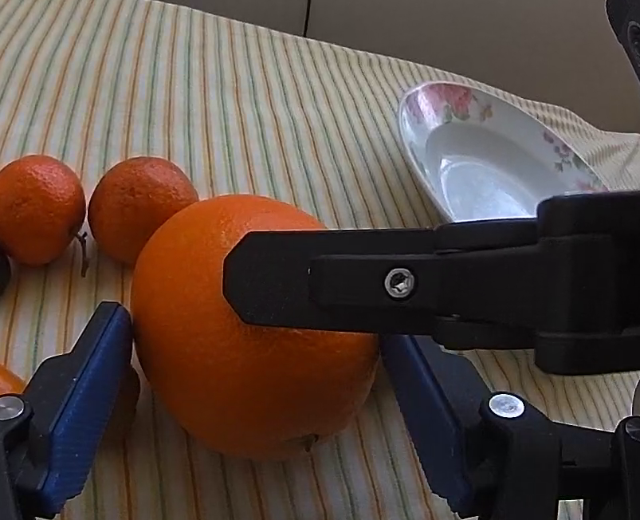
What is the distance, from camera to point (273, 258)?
0.091m

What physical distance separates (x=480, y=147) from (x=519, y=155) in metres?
0.032

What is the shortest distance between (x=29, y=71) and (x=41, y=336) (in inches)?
5.60

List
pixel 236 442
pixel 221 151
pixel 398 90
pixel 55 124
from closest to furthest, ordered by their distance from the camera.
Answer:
pixel 236 442, pixel 55 124, pixel 221 151, pixel 398 90

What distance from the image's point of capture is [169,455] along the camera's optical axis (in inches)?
5.00

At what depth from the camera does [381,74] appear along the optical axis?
32.4 cm

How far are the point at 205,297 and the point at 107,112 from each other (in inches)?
5.64

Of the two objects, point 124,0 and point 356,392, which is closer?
point 356,392

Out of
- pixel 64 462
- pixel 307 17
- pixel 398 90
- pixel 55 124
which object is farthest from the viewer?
pixel 307 17

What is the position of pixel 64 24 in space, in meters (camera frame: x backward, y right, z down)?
(-0.227, -0.144, -0.131)

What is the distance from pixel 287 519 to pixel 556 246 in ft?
0.376

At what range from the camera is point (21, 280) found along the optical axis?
0.140m

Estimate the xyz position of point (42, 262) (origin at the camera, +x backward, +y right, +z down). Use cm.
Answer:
(-14.1, -8.9, 0.3)

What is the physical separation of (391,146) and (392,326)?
210 millimetres

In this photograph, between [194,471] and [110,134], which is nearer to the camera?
[194,471]

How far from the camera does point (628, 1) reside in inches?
4.43

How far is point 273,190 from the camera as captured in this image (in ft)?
0.699

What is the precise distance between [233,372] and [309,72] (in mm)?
234

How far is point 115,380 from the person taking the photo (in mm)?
100

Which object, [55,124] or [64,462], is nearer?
[64,462]

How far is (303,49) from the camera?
0.305 metres

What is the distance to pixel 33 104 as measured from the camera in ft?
0.607

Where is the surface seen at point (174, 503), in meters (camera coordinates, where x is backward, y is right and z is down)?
(-0.119, -0.037, 0.068)
